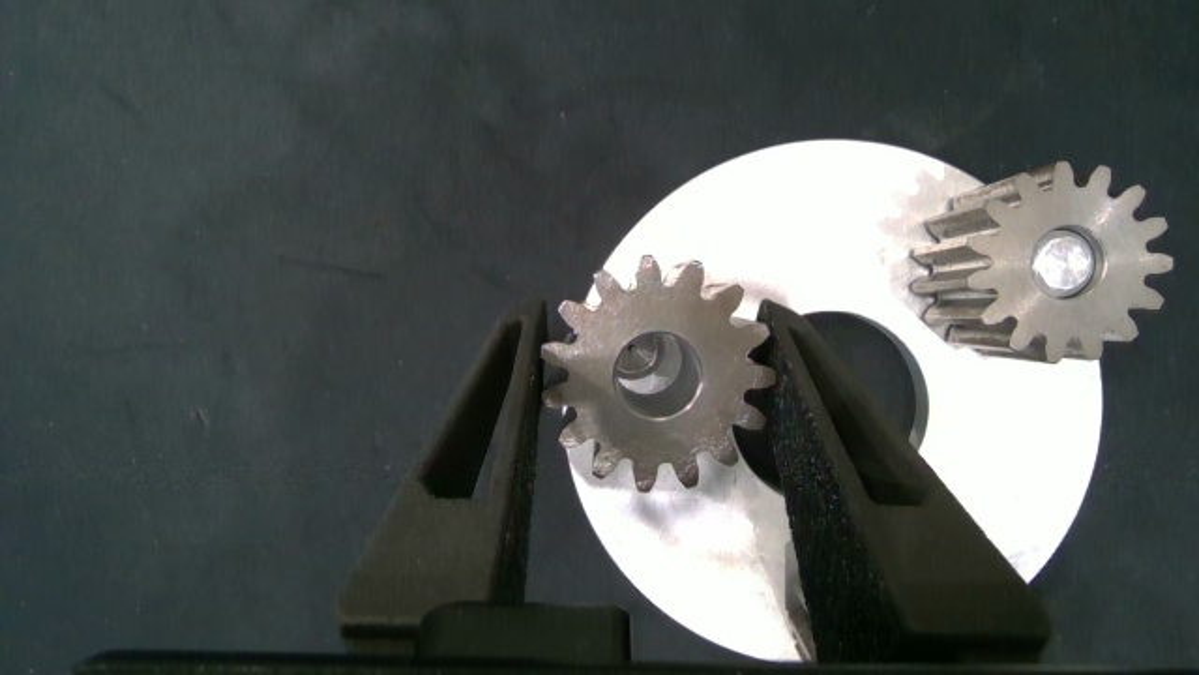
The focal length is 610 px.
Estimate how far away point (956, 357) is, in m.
0.154
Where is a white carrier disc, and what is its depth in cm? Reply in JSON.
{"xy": [986, 477], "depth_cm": 15.5}
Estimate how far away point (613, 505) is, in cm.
15.9
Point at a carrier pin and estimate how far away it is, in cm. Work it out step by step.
Pixel: (1065, 261)
Edges: (1049, 294), (1079, 235)
Size in the image = √((1079 − 1049)² + (294 − 235)²) = 66 px
Physical size ≈ 1.4 cm
Depth = focal length × physical size ÷ size in the image = 610 × 1.4 ÷ 66 = 12.9 cm
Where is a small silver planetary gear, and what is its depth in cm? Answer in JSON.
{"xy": [660, 375], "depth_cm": 11.7}
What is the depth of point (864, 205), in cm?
15.4
